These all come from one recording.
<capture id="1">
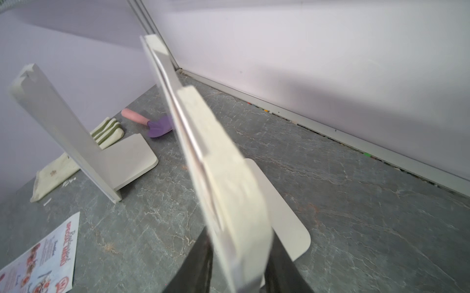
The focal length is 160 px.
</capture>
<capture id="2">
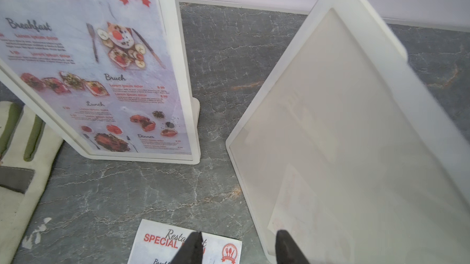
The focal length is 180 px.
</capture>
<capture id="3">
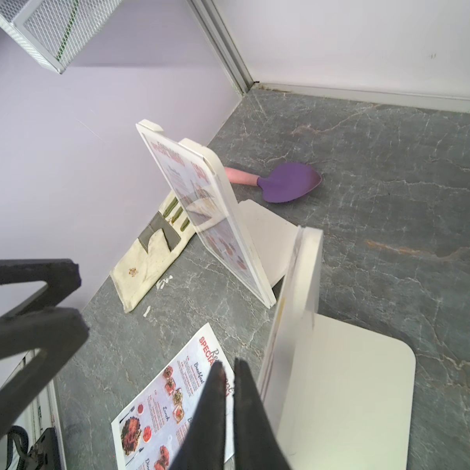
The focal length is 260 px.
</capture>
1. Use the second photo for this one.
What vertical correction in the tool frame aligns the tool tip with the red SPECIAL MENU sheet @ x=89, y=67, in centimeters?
Should be 7.3 cm up.
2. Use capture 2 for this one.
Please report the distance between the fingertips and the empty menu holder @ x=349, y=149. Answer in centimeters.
Around 8.7 cm, I'd say.
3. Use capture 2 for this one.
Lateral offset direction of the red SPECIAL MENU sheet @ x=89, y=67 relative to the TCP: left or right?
Going by the photo, left.
